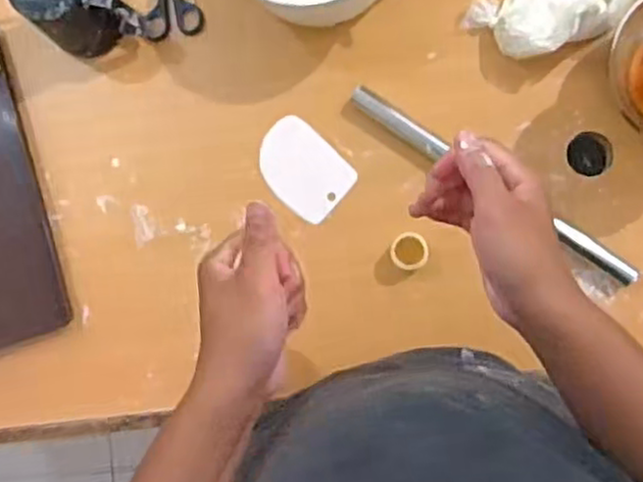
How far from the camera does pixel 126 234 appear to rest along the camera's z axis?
2.743ft

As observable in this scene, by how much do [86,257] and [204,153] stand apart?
17.8cm

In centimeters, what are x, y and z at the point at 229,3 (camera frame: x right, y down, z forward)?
(-10.5, -27.3, 83.9)

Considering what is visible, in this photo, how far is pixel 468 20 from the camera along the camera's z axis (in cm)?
80.4

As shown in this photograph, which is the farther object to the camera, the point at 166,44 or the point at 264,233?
the point at 166,44

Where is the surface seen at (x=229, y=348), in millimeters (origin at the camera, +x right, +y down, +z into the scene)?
(-59, 69, 473)

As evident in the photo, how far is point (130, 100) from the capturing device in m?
0.857

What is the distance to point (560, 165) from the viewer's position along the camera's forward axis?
80.2 cm

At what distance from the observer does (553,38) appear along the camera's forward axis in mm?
744

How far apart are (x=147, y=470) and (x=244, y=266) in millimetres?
145

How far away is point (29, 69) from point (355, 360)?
1.658 feet

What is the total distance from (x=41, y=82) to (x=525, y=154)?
0.563m

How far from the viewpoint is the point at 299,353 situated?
0.815 metres

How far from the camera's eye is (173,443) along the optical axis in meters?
0.471

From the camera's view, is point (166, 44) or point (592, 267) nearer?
point (592, 267)

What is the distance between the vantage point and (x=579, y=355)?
474 millimetres

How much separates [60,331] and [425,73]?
51.0 cm

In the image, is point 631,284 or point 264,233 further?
point 631,284

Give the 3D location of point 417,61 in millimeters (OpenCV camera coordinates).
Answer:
(108, -204, 823)

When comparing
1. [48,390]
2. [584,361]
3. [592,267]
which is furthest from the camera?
[48,390]

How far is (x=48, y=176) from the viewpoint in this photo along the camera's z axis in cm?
85.1

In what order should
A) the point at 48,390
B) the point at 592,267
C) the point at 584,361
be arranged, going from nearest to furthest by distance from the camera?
the point at 584,361, the point at 592,267, the point at 48,390

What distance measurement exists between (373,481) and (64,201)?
599 mm
